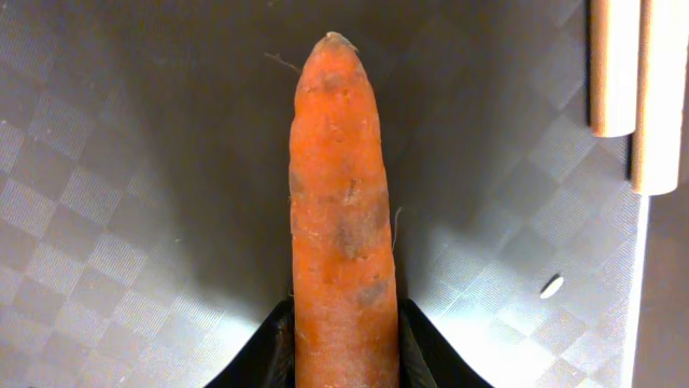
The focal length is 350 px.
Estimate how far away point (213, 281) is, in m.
0.093
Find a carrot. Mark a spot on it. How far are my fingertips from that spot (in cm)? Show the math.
Where the fingertips would meet: pixel (343, 318), depth ≈ 9.5 cm
Carrot: pixel (342, 264), depth ≈ 7.6 cm
Ahead = object depth - fingertip depth = 7.6 - 9.5 = -1.9 cm
Right of the fingertips ≈ 0.0 cm
Down from the fingertips ≈ -1.9 cm
Total distance = √(ahead² + right² + down²) = √((-1.9)² + 0.0² + (-1.9)²) = 2.7 cm
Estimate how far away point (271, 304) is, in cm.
9.5
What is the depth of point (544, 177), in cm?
8.4
